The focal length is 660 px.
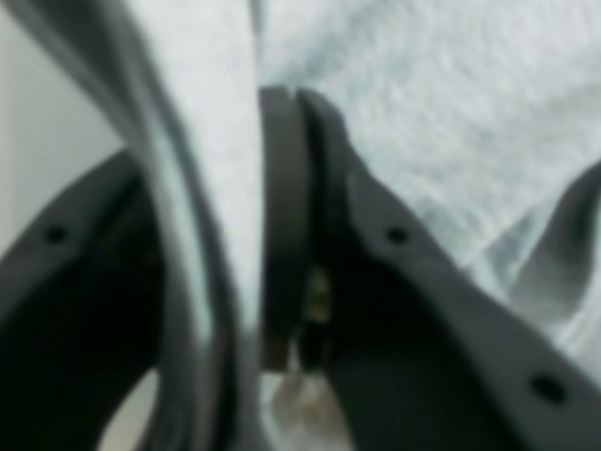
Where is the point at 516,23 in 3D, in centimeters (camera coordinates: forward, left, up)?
(14.5, -4.7, 4.4)

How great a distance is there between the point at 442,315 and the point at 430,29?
0.085 meters

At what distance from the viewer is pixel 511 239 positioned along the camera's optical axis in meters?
0.156

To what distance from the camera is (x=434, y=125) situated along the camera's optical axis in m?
0.144

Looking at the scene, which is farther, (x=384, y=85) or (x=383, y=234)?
(x=384, y=85)

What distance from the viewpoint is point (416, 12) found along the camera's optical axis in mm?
139

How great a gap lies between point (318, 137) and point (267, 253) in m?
0.019

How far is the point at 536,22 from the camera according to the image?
14.6cm

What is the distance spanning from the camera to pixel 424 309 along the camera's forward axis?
2.98 inches

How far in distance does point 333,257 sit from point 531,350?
0.104 feet

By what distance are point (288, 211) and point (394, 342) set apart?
0.080 ft

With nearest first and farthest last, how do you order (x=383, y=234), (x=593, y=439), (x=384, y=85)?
(x=593, y=439) → (x=383, y=234) → (x=384, y=85)

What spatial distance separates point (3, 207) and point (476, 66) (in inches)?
4.31

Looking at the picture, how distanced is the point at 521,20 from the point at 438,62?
0.070 feet

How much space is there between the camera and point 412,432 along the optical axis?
0.080m

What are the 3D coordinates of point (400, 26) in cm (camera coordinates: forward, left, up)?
(13.9, -2.1, 4.2)

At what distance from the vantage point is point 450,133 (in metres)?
0.146

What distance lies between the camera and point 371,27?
0.137 m

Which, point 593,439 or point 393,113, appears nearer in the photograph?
point 593,439

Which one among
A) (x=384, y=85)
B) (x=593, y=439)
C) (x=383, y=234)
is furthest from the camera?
(x=384, y=85)

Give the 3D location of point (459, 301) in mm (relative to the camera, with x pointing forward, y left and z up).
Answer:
(77, -17, -8)

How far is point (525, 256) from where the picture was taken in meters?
0.162

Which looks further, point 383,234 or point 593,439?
point 383,234
